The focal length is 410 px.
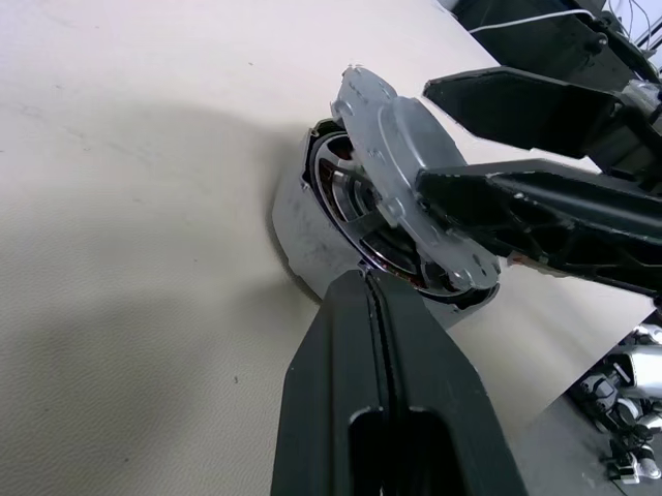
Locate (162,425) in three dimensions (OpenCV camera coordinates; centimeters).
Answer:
(-4.0, 4.2, 9.7)

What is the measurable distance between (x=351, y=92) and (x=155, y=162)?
73mm

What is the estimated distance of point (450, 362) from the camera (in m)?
0.064

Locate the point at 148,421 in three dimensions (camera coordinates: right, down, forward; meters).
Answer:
(-0.043, 0.040, 0.096)

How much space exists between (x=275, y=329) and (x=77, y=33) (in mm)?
147

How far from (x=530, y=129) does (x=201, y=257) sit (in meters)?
0.135

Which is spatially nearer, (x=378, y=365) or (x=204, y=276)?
(x=378, y=365)

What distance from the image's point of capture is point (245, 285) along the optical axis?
134mm

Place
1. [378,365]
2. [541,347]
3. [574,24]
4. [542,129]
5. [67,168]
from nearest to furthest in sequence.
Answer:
[378,365], [67,168], [542,129], [541,347], [574,24]

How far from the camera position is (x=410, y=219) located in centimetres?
12.2

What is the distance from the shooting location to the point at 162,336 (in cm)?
10.9

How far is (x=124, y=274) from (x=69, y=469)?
49 millimetres

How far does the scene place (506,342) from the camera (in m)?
0.197

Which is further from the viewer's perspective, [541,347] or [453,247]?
[541,347]

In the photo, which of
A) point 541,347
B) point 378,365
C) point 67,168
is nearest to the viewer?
point 378,365

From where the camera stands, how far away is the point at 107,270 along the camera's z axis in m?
0.112

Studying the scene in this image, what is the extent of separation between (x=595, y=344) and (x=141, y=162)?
27.1 centimetres

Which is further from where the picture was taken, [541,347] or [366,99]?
[541,347]

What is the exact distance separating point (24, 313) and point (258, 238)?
0.074 metres

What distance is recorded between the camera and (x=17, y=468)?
3.18 inches

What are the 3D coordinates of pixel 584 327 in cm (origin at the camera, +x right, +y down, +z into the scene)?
(16.3, 4.8, 25.5)

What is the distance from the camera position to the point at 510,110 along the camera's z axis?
6.22 inches

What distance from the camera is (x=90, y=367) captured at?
96 mm
